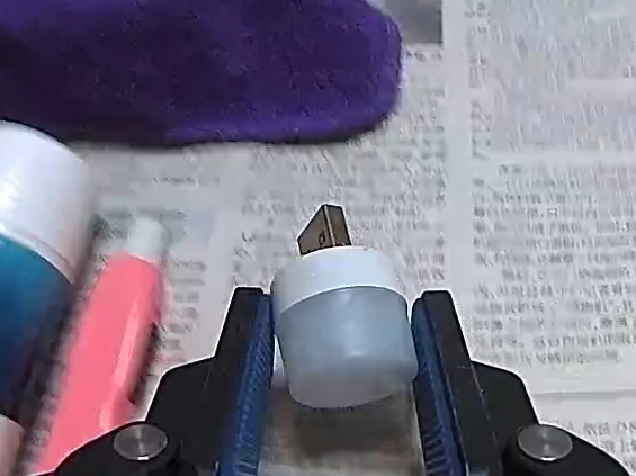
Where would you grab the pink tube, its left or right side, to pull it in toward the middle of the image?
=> Right
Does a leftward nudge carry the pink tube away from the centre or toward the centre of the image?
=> Away from the centre
